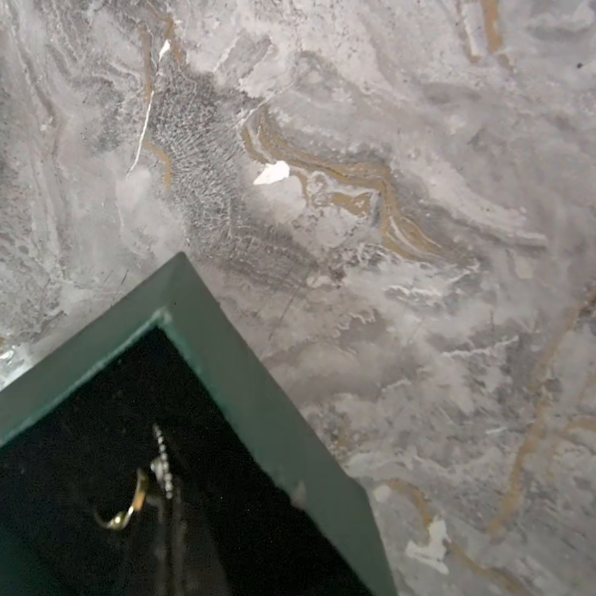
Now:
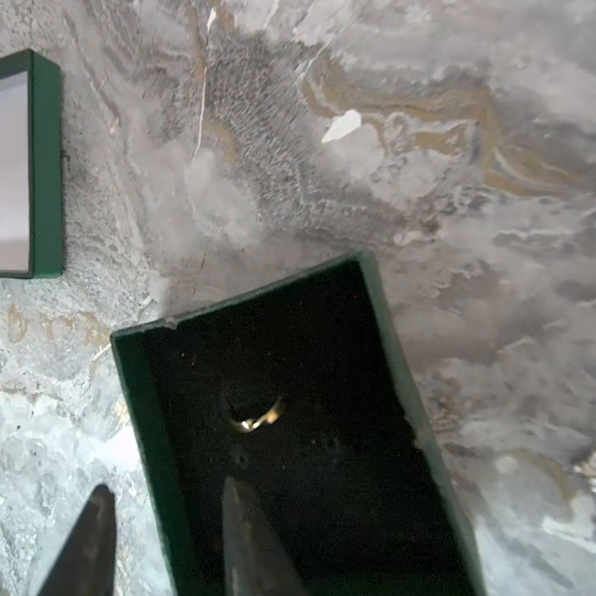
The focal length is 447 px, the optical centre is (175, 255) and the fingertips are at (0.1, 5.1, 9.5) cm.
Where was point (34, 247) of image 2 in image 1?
out of view
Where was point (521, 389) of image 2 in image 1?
[397, 425]
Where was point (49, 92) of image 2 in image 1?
out of view
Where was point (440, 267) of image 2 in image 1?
[342, 310]
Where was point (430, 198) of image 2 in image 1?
[339, 250]
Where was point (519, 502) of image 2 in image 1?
[390, 529]
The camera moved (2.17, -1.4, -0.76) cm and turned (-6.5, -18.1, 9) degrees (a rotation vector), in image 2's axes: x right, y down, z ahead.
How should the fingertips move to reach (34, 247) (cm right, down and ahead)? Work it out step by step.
Same point in image 1: out of view, so can't triangulate
Depth by eye ≈ 17.5 cm
Right of the camera = (x − centre x) × depth / focal length = (34 − 175) × 17.5 / 447 = -5.5 cm
Down from the camera = (y − centre y) × depth / focal length = (247 − 255) × 17.5 / 447 = -0.3 cm
From the fingertips = (right, down, depth) − fingertips = (-5.5, -0.3, 17.5) − (0.1, 5.1, 9.5) = (-5.6, -5.4, 8.0) cm
Would closing now pinch that exact spot? no
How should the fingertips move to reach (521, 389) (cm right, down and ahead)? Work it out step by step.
Same point in image 1: (397, 425)
Lens distortion: small
Corrected for the turn = (397, 425) rotated by (6.5, 18.1, -9) degrees = (628, 348)
Parallax in x = 628 − 521 = 107 px
Pixels from centre = 628 − 175 = 453 px
Depth = (focal length × move right − pixels from centre × move ahead) / parallax = (447 × 2.17 − 453 × (-0.76)) / 107 = (969.99 − (-344.28)) / 107 = 1314.27 / 107 = 12.3 cm
Right of the camera ≈ 9.6 cm
Down from the camera ≈ 3.4 cm
From the fingertips = (right, down, depth) − fingertips = (9.6, 3.4, 12.3) − (0.1, 5.1, 9.5) = (9.5, -1.7, 2.8) cm
Would closing now pinch that exact spot? no
